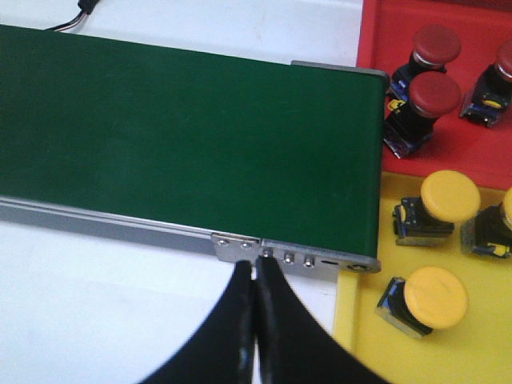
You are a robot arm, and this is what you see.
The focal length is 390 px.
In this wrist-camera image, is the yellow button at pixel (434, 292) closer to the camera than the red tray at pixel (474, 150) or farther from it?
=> closer
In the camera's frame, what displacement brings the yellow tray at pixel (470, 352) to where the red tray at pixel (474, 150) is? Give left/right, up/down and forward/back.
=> right by 0.041 metres, up by 0.155 metres and forward by 0.070 metres
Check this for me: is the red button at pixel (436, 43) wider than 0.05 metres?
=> no
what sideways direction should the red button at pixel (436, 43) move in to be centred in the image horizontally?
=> left
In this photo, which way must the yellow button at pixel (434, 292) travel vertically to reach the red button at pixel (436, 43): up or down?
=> up
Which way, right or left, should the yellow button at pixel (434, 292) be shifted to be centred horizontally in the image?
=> left
